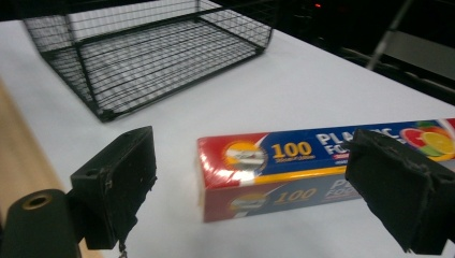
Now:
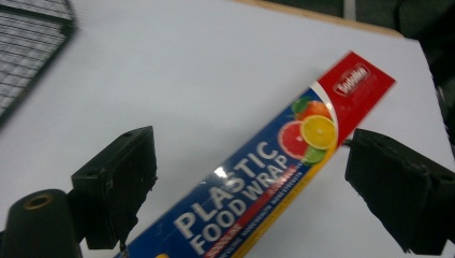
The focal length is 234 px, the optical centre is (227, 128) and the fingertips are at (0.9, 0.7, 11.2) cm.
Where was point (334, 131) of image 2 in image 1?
[452, 146]
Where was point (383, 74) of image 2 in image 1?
out of view
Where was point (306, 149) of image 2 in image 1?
[425, 145]
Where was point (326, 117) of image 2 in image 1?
[447, 137]
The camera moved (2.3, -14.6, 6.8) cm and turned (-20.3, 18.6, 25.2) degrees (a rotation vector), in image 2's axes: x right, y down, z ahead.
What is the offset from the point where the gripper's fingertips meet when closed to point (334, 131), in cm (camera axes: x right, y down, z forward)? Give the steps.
Same point in image 1: (452, 146)
Lens distortion: small
With the camera's turn undone = (452, 146) rotated by (20.3, -18.6, -25.2) degrees = (324, -4)
Disparity in y = -4 - 131 = -135 px
Pixels from centre = -4 - 128 = -132 px
Depth = (focal length * move down - pixels from centre * move ahead) / disparity = (234 * (-14.6) - (-132) * 6.8) / (-135) = (-3416.4 - (-897.6)) / (-135) = -2518.8 / (-135) = 18.7 cm
Right of the camera = (x - centre x) * depth / focal length = (334 - 227) * 18.7 / 234 = 8.6 cm
Down from the camera = (y - centre y) * depth / focal length = (131 - 128) * 18.7 / 234 = 0.2 cm
From the fingertips = (right, down, depth) - fingertips = (8.6, 0.2, 18.7) - (0.9, 0.7, 11.2) = (7.7, -0.5, 7.5) cm
Between the fingers? no
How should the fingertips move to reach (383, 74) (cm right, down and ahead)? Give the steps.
Same point in image 1: out of view, so can't triangulate
Estimated depth ~ 22.5 cm
Right of the camera ~ 15.2 cm
Down from the camera ~ -5.2 cm
From the fingertips = (right, down, depth) - fingertips = (15.2, -5.2, 22.5) - (0.9, 0.7, 11.2) = (14.3, -5.9, 11.3) cm
Between the fingers? no
